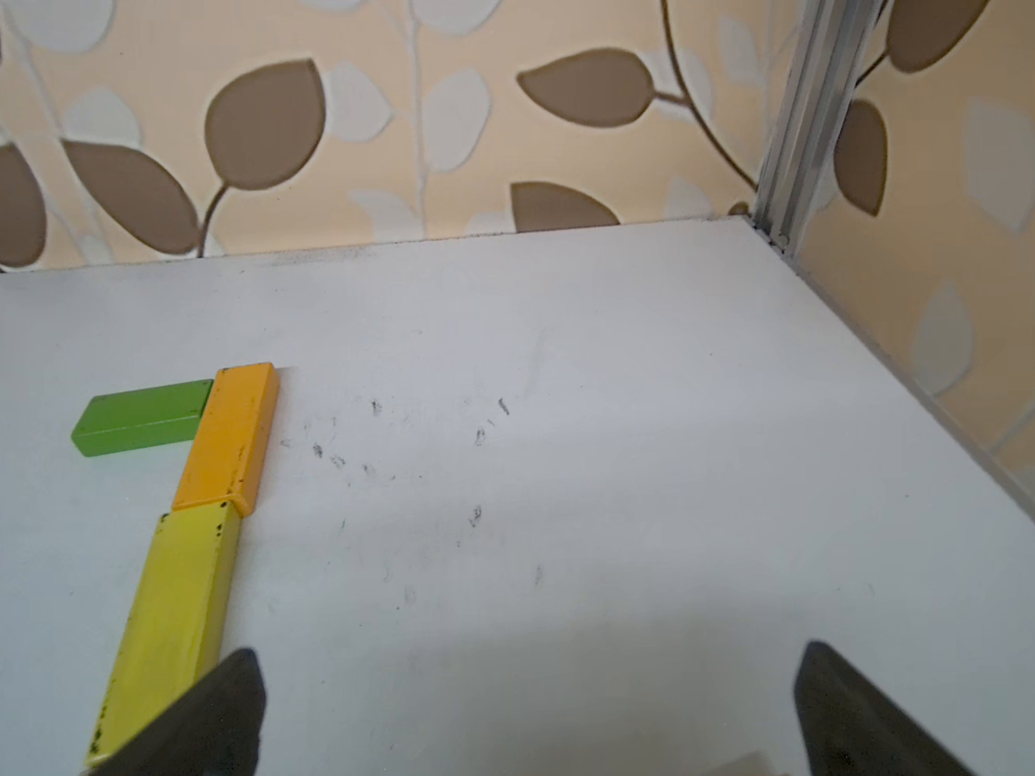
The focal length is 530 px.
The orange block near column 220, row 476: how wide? 0.035 m
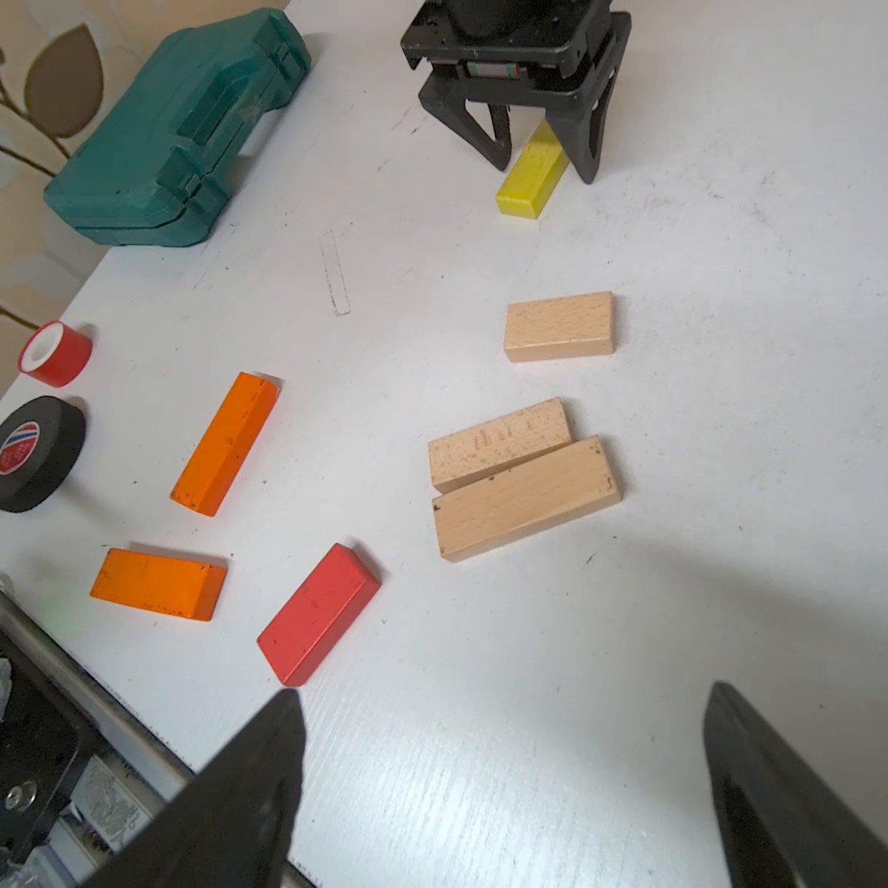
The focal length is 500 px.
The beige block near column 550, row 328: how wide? 0.032 m
